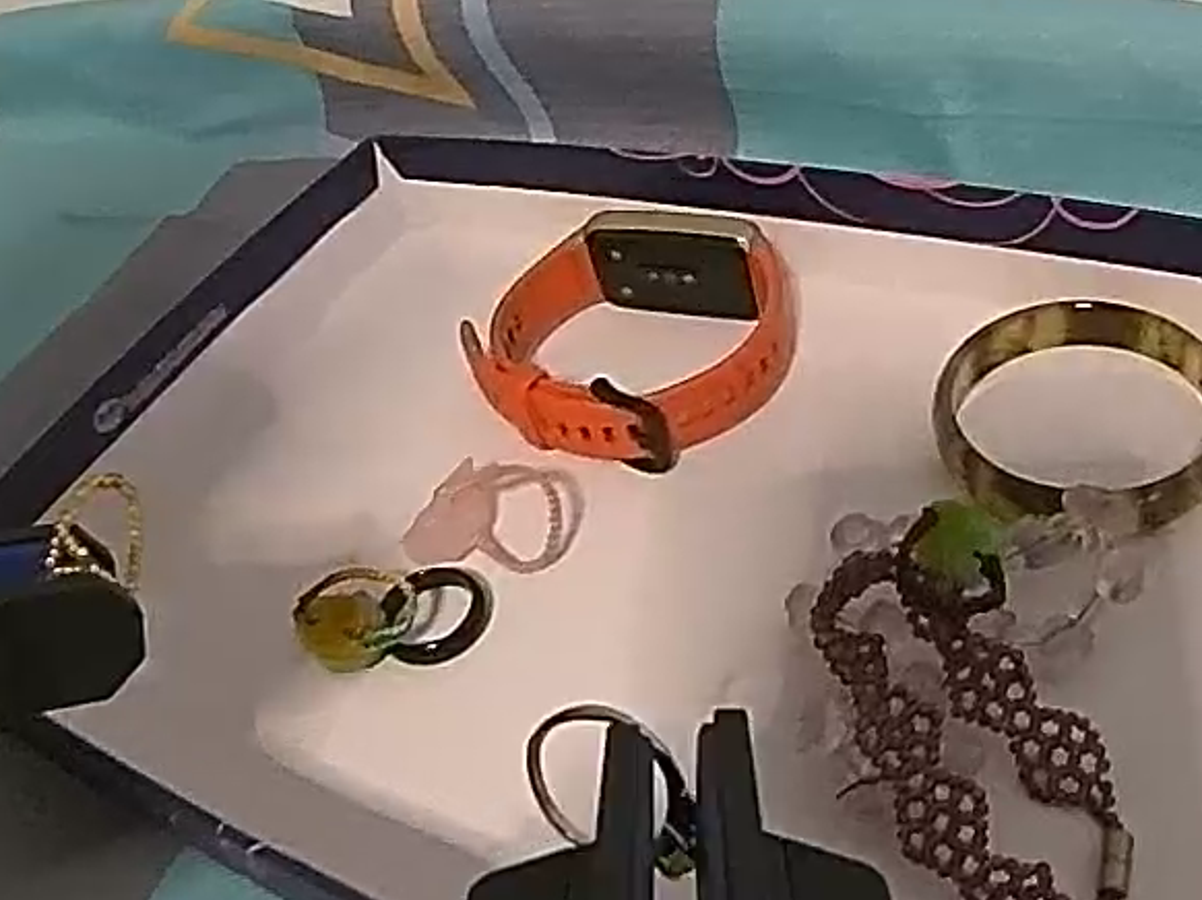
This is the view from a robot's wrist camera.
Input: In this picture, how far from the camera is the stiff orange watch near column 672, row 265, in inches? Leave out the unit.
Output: 11.3
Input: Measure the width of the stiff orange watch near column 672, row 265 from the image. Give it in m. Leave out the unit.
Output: 0.069
